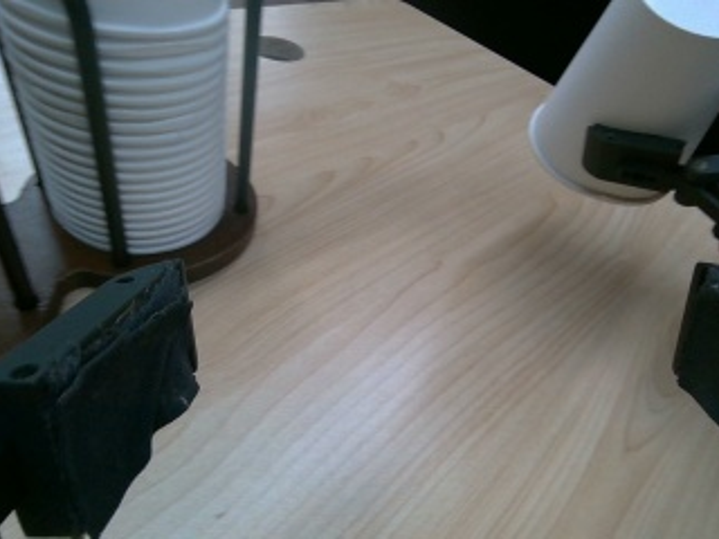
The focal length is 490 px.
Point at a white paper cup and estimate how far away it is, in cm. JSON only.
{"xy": [659, 61], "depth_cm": 19.2}
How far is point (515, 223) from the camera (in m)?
0.33
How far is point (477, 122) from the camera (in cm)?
41.9
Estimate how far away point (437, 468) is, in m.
0.19
